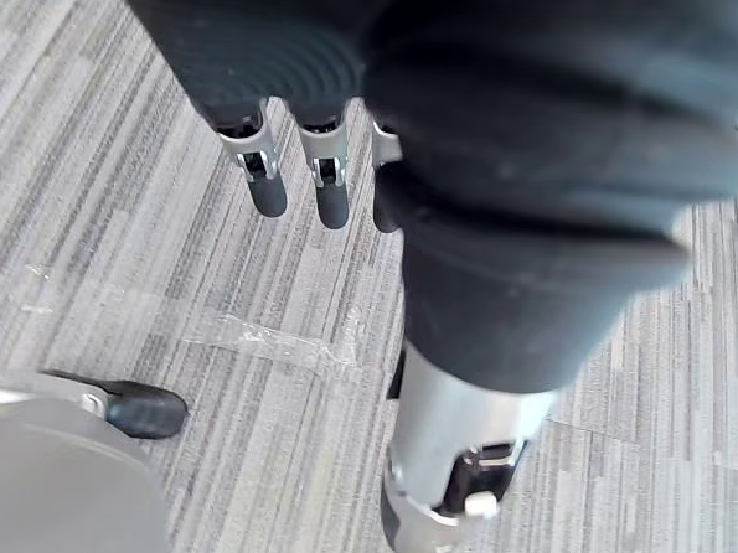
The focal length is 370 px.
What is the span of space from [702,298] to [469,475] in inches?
61.28

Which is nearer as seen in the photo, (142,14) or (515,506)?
(142,14)

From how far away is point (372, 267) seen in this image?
27.55 inches

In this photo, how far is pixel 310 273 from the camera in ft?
2.123

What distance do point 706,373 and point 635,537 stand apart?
59.5 cm

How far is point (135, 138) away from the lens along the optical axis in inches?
23.42

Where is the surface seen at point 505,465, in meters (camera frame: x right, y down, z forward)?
(0.025, 0.035, 0.068)

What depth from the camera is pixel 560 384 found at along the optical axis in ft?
0.197

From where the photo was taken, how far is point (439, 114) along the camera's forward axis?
0.156 ft

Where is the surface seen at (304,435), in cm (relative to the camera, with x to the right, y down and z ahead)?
(-10.1, 25.0, 58.3)

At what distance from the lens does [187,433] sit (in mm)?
525

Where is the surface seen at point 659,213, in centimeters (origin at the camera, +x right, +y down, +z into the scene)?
(3.8, -0.8, 5.0)

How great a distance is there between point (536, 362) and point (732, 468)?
1.618 metres

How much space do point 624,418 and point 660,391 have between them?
0.188m

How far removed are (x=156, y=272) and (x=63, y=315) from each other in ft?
0.404

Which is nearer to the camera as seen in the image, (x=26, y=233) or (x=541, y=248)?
(x=541, y=248)

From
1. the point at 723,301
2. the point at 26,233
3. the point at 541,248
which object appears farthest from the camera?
the point at 723,301

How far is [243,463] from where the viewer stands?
0.542 meters

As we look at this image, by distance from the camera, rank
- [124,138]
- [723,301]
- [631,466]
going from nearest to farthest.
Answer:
[124,138], [631,466], [723,301]

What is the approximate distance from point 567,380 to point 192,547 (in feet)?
2.031

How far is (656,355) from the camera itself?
41.25 inches

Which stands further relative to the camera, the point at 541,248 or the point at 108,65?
the point at 108,65

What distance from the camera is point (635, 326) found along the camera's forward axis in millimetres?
1033
